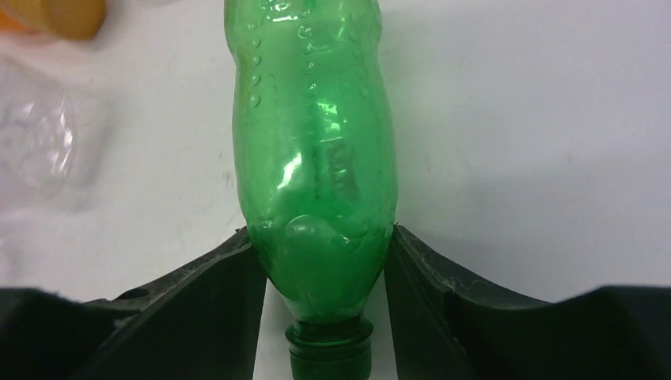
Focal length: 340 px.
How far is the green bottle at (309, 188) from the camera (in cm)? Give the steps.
Real size ≈ 5.4 cm
Edges: (238, 194), (396, 182)
Size in the image = sqrt((396 - 238)^2 + (194 - 182)^2) = 158 px
Distance = focal length * real size / size in the image = 340 * 5.4 / 158 = 11.6 cm
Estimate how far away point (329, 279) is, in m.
0.107
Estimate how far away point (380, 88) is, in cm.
12.1
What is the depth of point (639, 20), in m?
0.159
